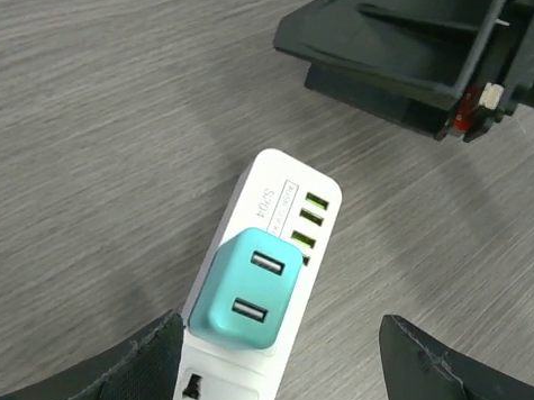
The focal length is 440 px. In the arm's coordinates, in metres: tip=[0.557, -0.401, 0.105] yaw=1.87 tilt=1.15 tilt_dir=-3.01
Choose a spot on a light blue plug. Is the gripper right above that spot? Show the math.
Light blue plug: at (244, 297)
Spot straight below the gripper: (279, 321)
Offset right in the picture ≈ -0.013 m
Offset up in the picture ≈ 0.007 m
Picture right, in the arm's axes = (cos(yaw), sin(yaw)) = (cos(1.87), sin(1.87)) = (-0.295, 0.956)
Picture up, in the arm's axes = (-sin(yaw), cos(yaw)) = (-0.956, -0.295)
Move = offset right · picture right + offset up · picture up = -0.013 · (-0.295, 0.956) + 0.007 · (-0.956, -0.295) = (-0.003, -0.014) m
Goal = tip + move = (0.557, -0.401) + (-0.003, -0.014) = (0.554, -0.415) m
Length of the move = √((-0.003)² + (-0.014)²) = 0.014 m
Lined up (within 0.02 m)? 0.014 < 0.02, so yes
